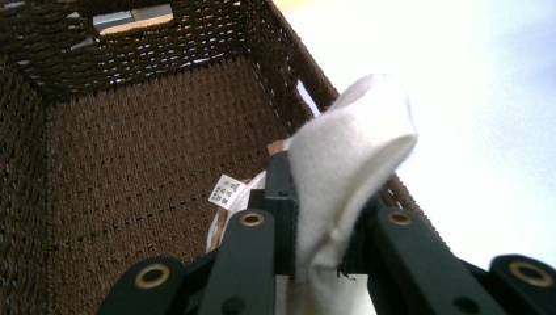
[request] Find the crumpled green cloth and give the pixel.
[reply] not found
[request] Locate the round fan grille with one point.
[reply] not found
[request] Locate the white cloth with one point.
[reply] <341, 177>
